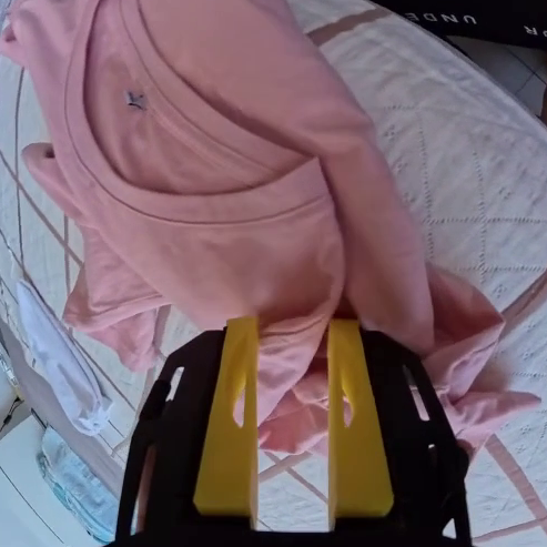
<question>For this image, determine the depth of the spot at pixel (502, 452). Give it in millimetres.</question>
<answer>188</answer>
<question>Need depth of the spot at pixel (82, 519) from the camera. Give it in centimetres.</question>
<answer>143.5</answer>
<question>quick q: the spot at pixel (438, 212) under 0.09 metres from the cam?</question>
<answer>no</answer>
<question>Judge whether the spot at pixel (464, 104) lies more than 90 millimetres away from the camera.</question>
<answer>yes</answer>
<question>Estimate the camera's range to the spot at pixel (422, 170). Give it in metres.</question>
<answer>0.179</answer>
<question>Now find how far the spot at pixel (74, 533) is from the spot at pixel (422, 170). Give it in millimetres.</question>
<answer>2791</answer>
